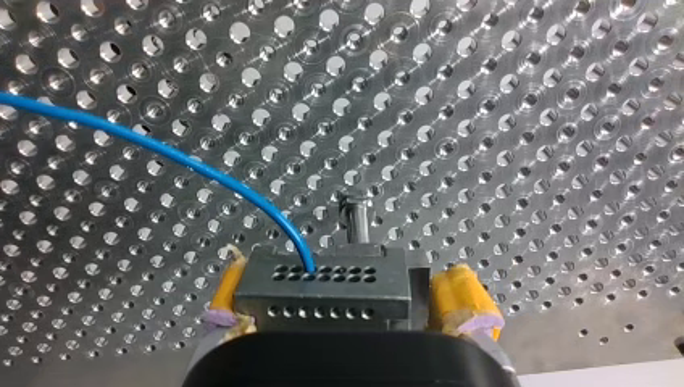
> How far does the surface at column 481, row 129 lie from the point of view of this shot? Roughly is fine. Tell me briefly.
Maybe 10 inches.
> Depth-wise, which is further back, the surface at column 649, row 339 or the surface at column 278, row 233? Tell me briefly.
Farther: the surface at column 649, row 339
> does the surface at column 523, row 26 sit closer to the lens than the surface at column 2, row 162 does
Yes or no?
Yes
